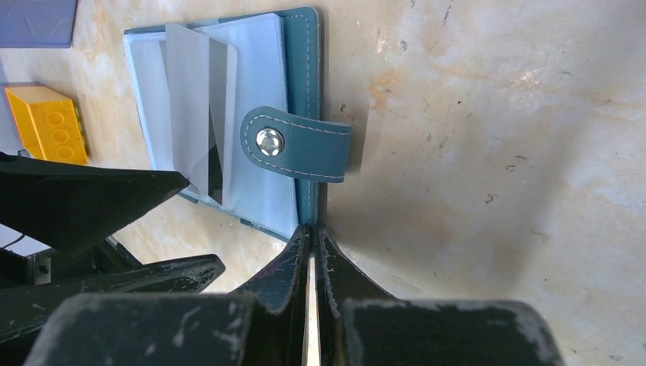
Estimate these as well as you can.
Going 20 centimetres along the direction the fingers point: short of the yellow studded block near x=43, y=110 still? No
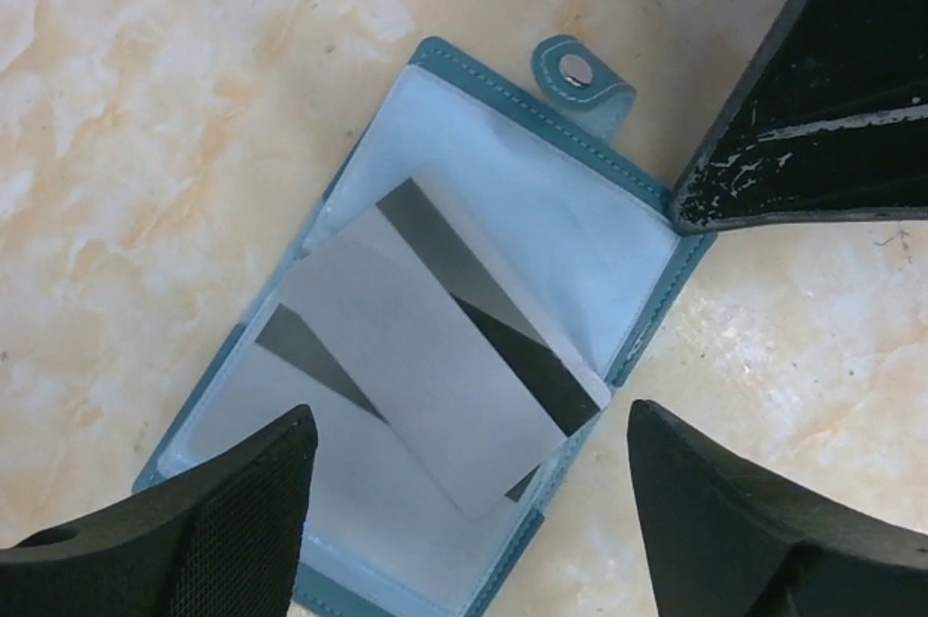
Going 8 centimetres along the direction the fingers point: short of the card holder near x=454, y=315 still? No
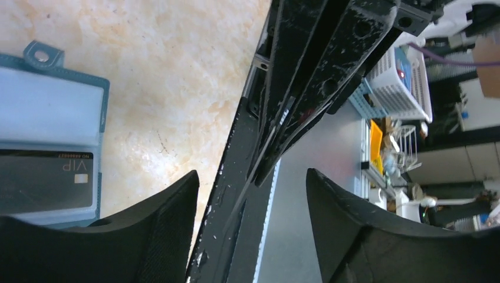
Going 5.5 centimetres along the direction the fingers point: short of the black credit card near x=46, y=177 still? No
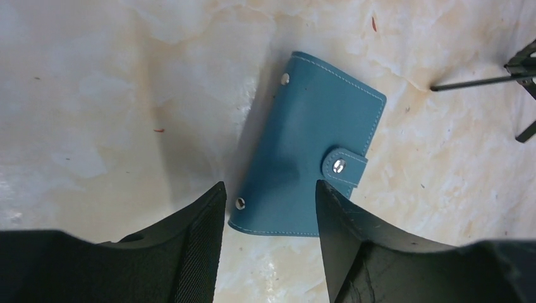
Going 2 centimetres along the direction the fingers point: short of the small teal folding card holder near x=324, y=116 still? Yes
